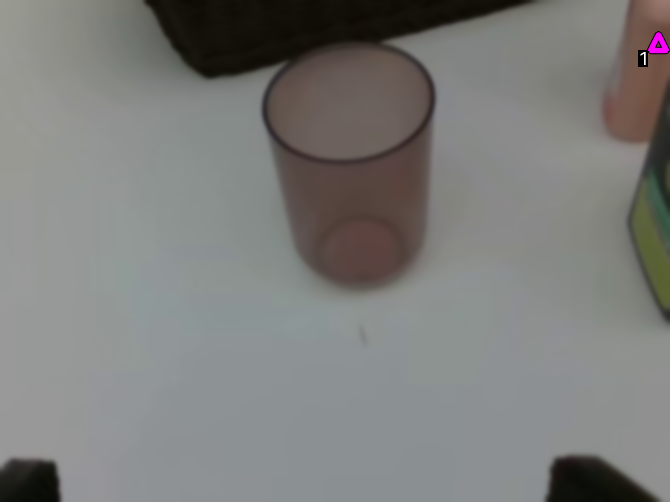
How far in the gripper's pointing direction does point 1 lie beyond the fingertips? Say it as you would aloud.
twenty-nine centimetres
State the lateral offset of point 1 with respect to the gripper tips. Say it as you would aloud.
sixteen centimetres to the right
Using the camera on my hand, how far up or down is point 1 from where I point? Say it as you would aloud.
two centimetres up
